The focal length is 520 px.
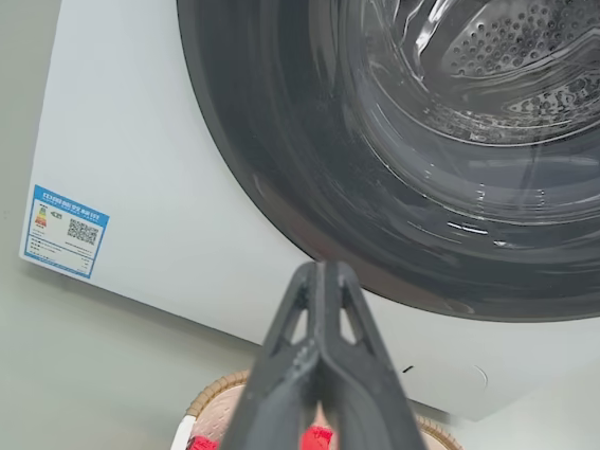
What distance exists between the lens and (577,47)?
392mm

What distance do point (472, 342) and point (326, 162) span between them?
0.305m

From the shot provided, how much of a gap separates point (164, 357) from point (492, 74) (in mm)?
427

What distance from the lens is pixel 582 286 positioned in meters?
0.450

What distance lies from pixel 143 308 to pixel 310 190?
277 millimetres

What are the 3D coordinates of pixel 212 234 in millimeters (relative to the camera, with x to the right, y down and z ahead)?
(-86, 11, 516)

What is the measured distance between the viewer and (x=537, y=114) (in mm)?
431

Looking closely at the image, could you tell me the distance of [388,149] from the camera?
1.381 feet

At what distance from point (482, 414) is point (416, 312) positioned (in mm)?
250

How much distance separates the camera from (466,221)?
0.445 m

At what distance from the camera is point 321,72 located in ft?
1.239

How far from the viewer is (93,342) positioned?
21.08 inches

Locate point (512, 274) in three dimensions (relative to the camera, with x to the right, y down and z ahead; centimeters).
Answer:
(19.1, 4.5, 45.5)

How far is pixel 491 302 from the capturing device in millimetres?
470

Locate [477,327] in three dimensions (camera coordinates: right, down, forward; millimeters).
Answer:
(198, 114, 560)

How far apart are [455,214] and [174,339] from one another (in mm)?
339

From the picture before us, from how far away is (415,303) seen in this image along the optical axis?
489 mm

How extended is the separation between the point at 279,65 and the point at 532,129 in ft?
0.736

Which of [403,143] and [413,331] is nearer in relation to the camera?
[403,143]

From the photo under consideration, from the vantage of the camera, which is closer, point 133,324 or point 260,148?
point 260,148

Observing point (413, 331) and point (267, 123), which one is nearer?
point (267, 123)
